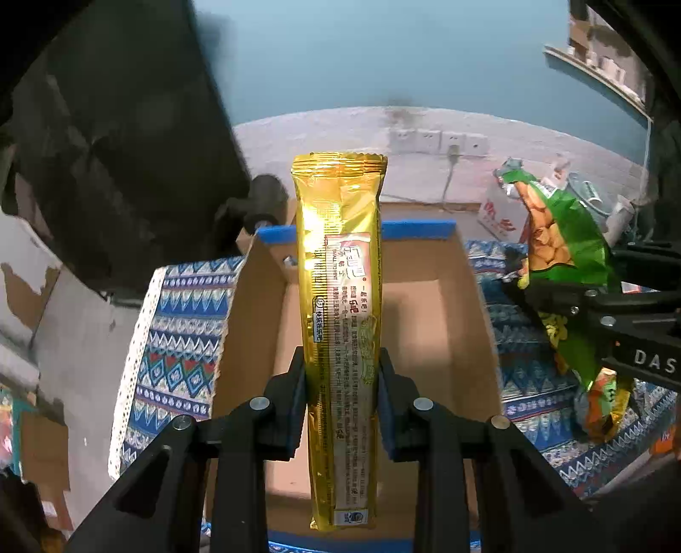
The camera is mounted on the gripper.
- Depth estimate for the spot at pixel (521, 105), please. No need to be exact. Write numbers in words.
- five hundred five millimetres
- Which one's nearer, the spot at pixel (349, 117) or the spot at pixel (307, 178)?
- the spot at pixel (307, 178)
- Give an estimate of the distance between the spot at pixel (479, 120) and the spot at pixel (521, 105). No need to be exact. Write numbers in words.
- one hundred sixty-seven millimetres
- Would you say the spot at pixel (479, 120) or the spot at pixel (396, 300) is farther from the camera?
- the spot at pixel (479, 120)
